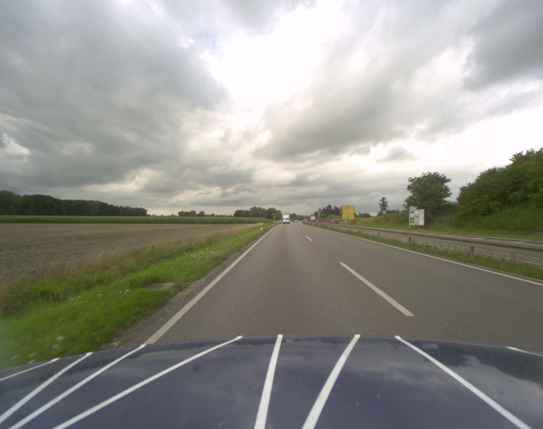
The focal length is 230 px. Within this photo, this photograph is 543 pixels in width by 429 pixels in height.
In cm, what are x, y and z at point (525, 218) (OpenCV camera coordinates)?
(2707, 45, 2310)

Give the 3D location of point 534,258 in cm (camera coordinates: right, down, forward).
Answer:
(667, 111, 548)

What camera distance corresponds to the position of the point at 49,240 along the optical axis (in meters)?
16.2

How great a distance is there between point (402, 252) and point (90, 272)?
1194 centimetres

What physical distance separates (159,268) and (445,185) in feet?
156

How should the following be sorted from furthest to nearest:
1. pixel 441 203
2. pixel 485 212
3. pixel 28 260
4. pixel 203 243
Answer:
pixel 441 203 > pixel 485 212 > pixel 203 243 > pixel 28 260

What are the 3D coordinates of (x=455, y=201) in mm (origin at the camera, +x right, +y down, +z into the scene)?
(29216, -1953, 34912)

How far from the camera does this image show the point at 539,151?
98.9 feet

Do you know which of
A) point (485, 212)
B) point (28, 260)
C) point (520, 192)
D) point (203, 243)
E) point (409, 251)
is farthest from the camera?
point (485, 212)

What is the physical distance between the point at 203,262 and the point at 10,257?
7377 mm

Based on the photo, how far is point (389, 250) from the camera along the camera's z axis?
1074 cm

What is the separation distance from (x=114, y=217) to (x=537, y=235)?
82.6m

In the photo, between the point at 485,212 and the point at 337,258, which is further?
the point at 485,212

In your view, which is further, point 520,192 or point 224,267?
point 520,192

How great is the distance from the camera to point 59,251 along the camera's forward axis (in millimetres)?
10061

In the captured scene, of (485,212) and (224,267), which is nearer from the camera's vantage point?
(224,267)

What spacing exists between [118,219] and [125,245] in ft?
206

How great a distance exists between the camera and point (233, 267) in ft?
25.8

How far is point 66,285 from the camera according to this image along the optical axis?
636 centimetres

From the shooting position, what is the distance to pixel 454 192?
38840 mm

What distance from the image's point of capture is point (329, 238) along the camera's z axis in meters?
17.7

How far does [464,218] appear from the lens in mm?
30822

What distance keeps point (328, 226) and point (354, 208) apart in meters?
37.3
